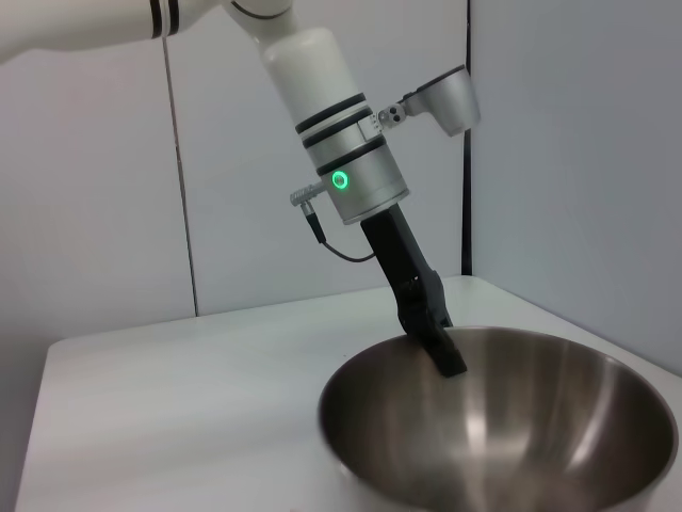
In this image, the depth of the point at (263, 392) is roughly 64.4 cm.
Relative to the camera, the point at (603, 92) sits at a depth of 68.4 cm.
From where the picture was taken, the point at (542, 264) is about 82.8 cm away.
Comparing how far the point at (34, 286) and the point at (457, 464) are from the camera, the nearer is the point at (457, 464).
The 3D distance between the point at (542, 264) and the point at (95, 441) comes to 55.8 cm.
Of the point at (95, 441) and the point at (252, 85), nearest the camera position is the point at (95, 441).
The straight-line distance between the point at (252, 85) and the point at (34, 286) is 35.7 cm.
